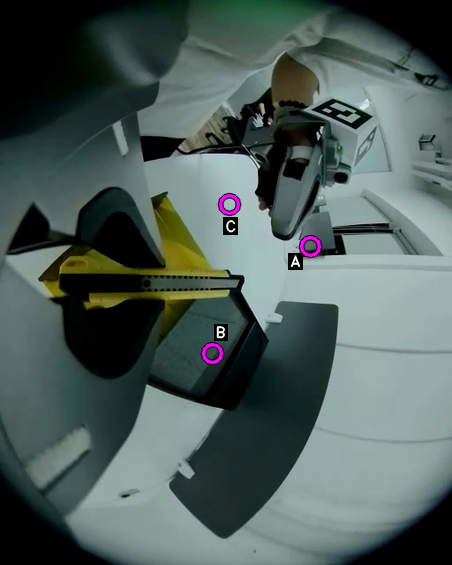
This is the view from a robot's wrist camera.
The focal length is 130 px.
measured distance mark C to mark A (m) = 0.66
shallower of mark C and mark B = mark B
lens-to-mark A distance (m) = 0.76
